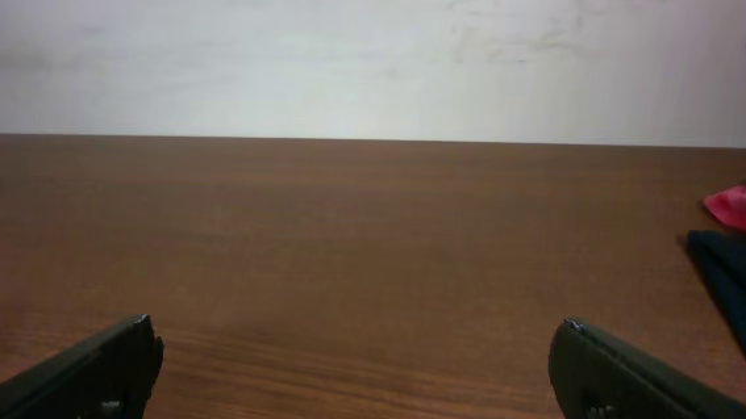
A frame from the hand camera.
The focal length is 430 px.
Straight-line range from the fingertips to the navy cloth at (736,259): 15.5 in.
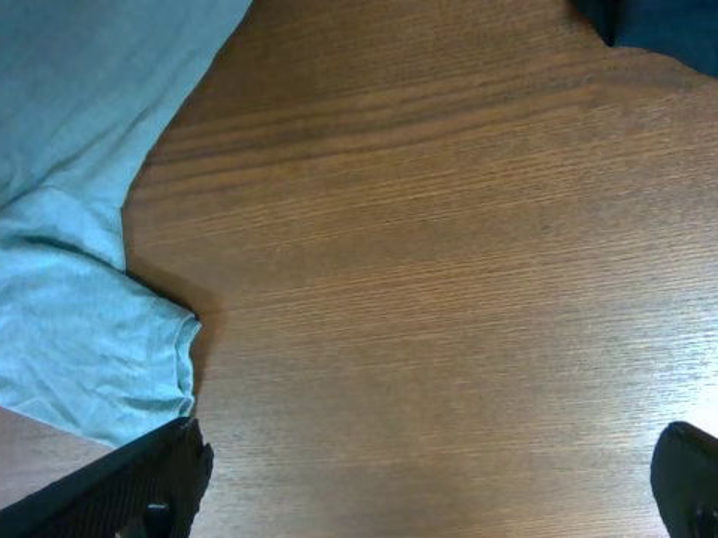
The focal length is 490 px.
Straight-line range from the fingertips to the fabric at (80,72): 11.5 in.
